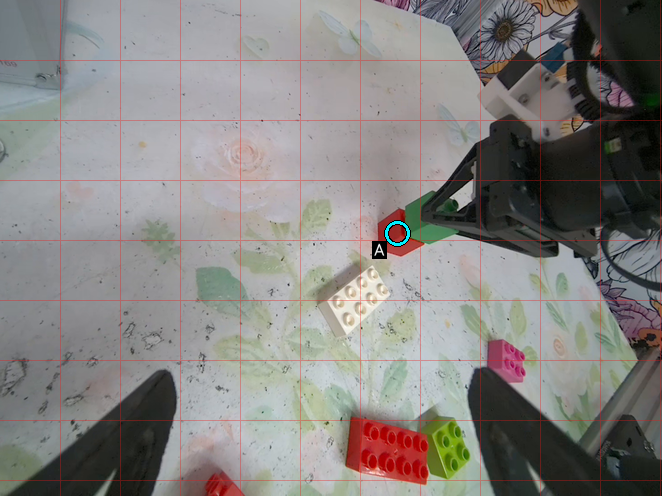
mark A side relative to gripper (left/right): Right.
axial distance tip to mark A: 8.3 in.
